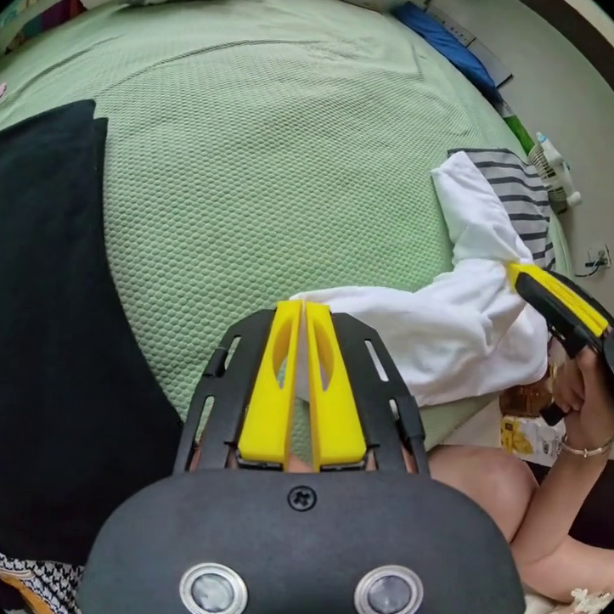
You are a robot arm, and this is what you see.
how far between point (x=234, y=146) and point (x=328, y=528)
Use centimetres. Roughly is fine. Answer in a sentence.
The distance of point (x=234, y=146) from point (x=328, y=528) is about 32 cm.
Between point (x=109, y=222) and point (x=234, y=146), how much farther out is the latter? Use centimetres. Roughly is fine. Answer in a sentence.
Relative to the camera, point (x=234, y=146) is deeper than point (x=109, y=222) by 5 cm.
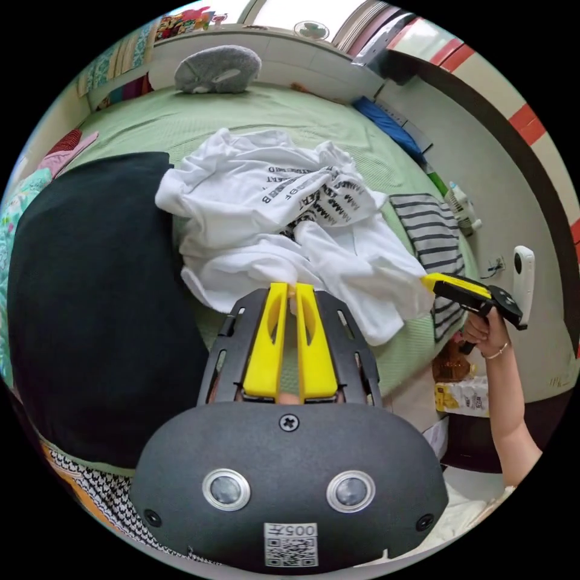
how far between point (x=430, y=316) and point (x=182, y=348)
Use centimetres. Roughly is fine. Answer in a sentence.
The distance of point (x=430, y=316) from point (x=182, y=348) is about 49 cm.
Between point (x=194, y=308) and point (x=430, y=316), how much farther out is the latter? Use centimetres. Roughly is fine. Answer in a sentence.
Relative to the camera, point (x=430, y=316) is deeper than point (x=194, y=308) by 13 cm.
